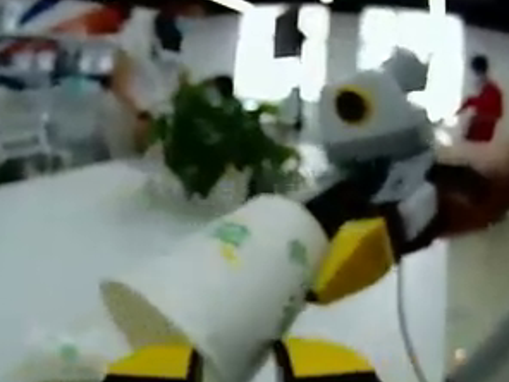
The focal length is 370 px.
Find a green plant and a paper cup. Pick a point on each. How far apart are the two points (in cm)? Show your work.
Green plant: pixel (210, 135), depth ≈ 80.6 cm
Paper cup: pixel (224, 293), depth ≈ 11.5 cm
Difference across the image ≈ 14.8 cm
Depth difference = 80.6 − 11.5 = 69.1 cm
Total distance = √(difference across the image² + depth difference²) = √(14.8² + 69.1²) = 70.7 cm
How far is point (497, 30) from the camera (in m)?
3.740
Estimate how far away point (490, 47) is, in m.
3.856
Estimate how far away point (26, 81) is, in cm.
431.7
